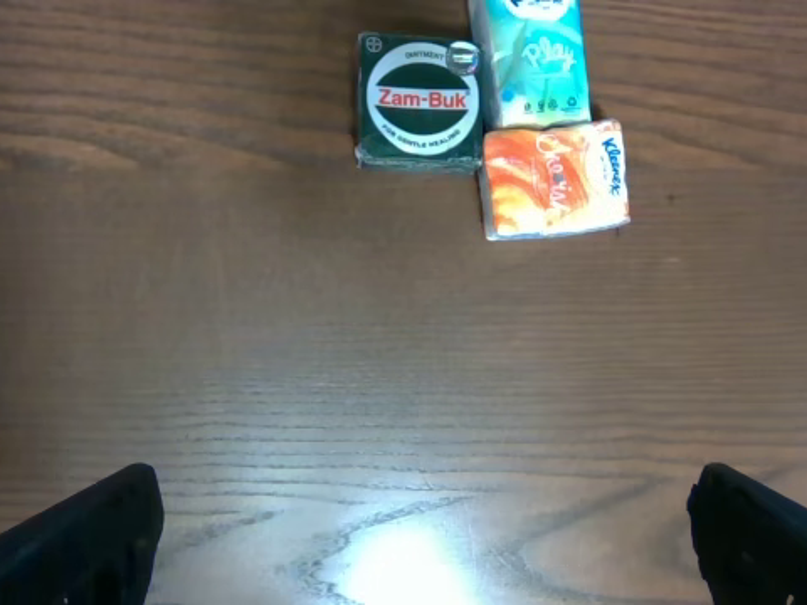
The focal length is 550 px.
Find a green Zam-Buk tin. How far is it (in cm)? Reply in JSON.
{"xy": [419, 105], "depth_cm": 27.0}
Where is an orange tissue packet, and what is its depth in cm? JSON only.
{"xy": [553, 175], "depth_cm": 27.2}
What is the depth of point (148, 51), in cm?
27.6
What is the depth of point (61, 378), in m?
0.276
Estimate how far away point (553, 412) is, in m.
0.308
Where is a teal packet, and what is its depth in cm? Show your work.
Position in the image: (528, 59)
Edges: (481, 66), (583, 56)
Size in the image = √((583 − 481)² + (66 − 56)²) = 102 px
Real size ≈ 5.1 cm
Distance from the camera = focal length × real size / size in the image = 550 × 5.1 / 102 = 27.5 cm
